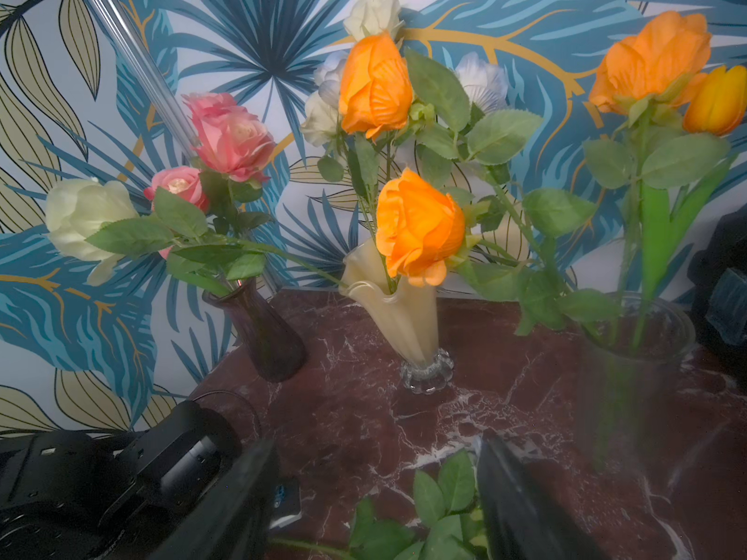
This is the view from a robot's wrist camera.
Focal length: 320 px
Input: Where is the green stem @ (285, 541) left-right relative to the gripper fingers, and how far?
Output: Roughly 120 mm to the left for the green stem @ (285, 541).
Input: What is the projected distance from the fingertips to the green stem @ (285, 541) along the approach direction?
Output: It's 160 mm.
